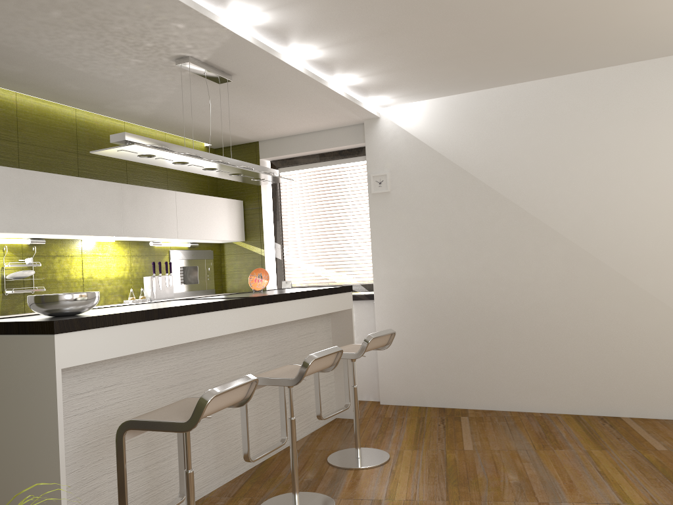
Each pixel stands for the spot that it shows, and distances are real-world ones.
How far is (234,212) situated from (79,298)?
3.44 meters

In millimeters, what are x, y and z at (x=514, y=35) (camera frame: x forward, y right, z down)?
(3855, 1176, -1432)

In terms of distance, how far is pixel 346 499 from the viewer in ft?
10.6

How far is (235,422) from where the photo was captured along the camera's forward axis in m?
3.72

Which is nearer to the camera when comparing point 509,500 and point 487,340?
point 509,500

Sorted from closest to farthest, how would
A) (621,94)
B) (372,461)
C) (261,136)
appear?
(372,461) → (621,94) → (261,136)

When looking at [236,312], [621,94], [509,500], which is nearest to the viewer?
[509,500]

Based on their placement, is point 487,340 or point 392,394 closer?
point 487,340

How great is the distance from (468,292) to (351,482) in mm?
2163

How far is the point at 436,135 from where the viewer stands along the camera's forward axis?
5200mm

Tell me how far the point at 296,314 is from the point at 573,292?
229 centimetres

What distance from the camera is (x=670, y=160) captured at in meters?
4.42

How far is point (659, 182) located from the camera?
4.45 meters

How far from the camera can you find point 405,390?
5.32 meters

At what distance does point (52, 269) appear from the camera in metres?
4.43

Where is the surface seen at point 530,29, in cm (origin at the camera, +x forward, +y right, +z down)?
(377, 125, -144)

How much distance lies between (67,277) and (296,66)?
7.90ft

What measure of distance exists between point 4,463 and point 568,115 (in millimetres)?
4465

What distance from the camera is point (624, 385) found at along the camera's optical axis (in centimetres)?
455

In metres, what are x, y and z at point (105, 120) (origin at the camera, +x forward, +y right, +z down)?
(5.00, -1.98, -1.13)

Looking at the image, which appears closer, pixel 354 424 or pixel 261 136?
pixel 354 424

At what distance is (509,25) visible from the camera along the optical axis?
368 cm

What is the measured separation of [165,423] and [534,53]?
140 inches
